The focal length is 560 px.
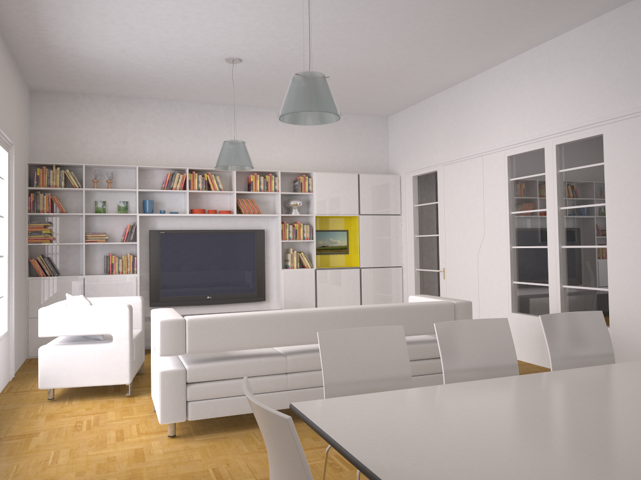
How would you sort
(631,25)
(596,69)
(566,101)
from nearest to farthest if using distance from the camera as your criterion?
(631,25) < (596,69) < (566,101)

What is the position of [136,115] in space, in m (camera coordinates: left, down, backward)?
(2.61, -1.60, -7.89)

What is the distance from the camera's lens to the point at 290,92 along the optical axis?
3.83 meters

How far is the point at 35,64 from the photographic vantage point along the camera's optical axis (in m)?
6.38

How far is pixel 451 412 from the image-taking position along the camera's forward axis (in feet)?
6.73

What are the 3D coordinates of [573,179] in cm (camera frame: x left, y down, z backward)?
(-259, -50, -567)

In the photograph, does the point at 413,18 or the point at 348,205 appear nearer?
the point at 413,18

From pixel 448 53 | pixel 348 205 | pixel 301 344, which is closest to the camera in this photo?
pixel 301 344

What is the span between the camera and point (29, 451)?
3.73 metres

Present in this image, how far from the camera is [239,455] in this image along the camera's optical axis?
3.58m

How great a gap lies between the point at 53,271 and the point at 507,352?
6062mm

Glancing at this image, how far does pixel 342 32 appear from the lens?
5.59 meters

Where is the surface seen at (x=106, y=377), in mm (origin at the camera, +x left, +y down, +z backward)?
(1924, 1337, -4980)

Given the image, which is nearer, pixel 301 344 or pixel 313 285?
pixel 301 344

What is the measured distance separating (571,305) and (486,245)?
1.43 metres

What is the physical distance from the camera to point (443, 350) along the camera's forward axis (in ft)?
9.50

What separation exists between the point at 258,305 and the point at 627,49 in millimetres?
5696

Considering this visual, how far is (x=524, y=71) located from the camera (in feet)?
20.6

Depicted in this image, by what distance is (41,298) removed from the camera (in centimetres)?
703

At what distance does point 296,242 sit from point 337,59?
3.14 m

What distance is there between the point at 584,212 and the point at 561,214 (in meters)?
0.30

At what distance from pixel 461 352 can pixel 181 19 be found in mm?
4020

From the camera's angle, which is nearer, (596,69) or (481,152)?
(596,69)
